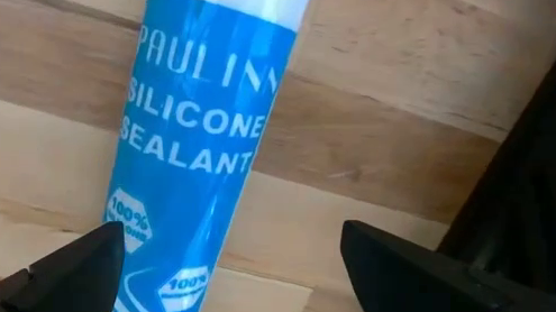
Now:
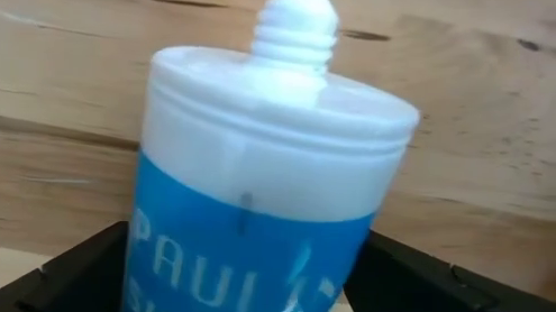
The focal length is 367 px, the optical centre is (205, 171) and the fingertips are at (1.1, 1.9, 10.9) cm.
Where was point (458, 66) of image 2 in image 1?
out of view
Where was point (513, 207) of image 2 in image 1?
[411, 107]
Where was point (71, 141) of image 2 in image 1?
[104, 22]
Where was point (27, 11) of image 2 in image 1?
out of view
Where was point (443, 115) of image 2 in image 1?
[364, 30]
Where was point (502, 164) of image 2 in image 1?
[402, 71]
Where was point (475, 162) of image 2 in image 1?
[385, 68]
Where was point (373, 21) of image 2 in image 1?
out of view
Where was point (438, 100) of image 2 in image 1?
[361, 17]
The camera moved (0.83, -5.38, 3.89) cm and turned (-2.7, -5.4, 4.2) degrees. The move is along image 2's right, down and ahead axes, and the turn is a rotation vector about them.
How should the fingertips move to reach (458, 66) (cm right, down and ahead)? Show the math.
Same point in image 1: out of view, so can't triangulate
Depth ≈ 9.3 cm
Right of the camera = (x - centre x) * depth / focal length = (458 - 205) * 9.3 / 367 = 6.4 cm
Down from the camera = (y - centre y) * depth / focal length = (66 - 171) * 9.3 / 367 = -2.7 cm
From the fingertips = (right, down, depth) - fingertips = (6.4, -2.7, 9.3) - (1.1, 1.9, 10.9) = (5.3, -4.6, -1.6) cm
Between the fingers? no
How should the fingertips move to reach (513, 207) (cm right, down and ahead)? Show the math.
Same point in image 1: (411, 107)
Lens distortion: small
Corrected for the turn = (411, 107) rotated by (2.7, 5.4, -4.2) degrees = (455, 67)
Parallax in y = 67 - 207 = -140 px
Pixels from centre = 67 - 171 = -104 px
Depth = (focal length * move down - pixels from centre * move ahead) / parallax = (367 * (-5.38) - (-104) * 3.89) / (-140) = (-1974.46 - (-404.56)) / (-140) = -1569.9 / (-140) = 11.2 cm
Right of the camera ≈ 9.6 cm
Down from the camera ≈ 1.1 cm
From the fingertips = (right, down, depth) - fingertips = (9.6, 1.1, 11.2) - (1.1, 1.9, 10.9) = (8.5, -0.8, 0.3) cm
Between the fingers? no
